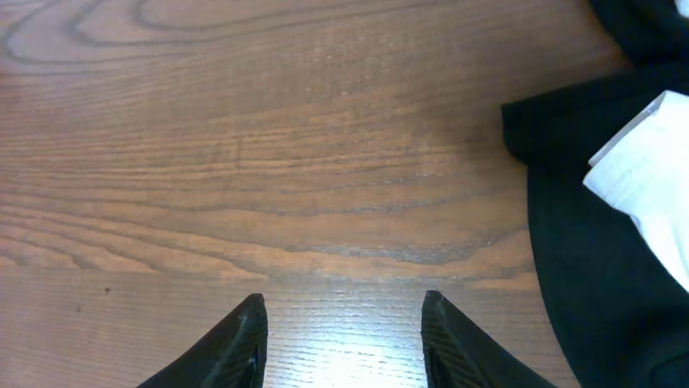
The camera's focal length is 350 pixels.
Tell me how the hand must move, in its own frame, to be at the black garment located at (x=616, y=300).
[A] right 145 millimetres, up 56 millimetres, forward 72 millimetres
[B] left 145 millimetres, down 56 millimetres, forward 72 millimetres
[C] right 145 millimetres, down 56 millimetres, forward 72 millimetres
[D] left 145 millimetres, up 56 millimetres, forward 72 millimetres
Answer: [C] right 145 millimetres, down 56 millimetres, forward 72 millimetres
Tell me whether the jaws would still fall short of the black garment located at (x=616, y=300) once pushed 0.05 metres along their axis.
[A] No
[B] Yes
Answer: [B] Yes
